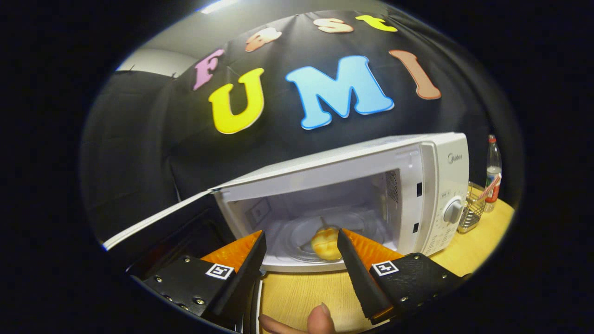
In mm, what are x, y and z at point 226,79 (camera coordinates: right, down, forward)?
(-365, -528, 542)

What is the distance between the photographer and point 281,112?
20.08 inches

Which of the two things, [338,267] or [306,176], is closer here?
[306,176]

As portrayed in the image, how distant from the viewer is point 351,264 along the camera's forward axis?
9.1cm

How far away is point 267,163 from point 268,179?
381 mm

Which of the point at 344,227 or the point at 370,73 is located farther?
the point at 370,73

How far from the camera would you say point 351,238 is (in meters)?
0.118

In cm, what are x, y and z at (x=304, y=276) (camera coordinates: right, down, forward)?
(0.7, 23.9, 23.7)

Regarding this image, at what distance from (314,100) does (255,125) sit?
9.65 inches

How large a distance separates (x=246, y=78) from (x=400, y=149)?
0.685m

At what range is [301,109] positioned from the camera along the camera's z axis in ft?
1.610

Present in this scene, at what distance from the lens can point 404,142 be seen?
157mm

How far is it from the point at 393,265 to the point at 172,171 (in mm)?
1010

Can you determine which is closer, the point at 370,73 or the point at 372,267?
the point at 372,267

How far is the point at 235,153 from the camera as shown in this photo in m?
0.585

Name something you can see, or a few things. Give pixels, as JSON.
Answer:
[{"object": "wooden table", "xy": [301, 292]}, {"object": "glass turntable", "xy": [302, 234]}, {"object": "white microwave", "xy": [371, 185]}]

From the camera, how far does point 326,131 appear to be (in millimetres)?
486

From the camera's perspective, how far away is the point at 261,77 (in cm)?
50.1
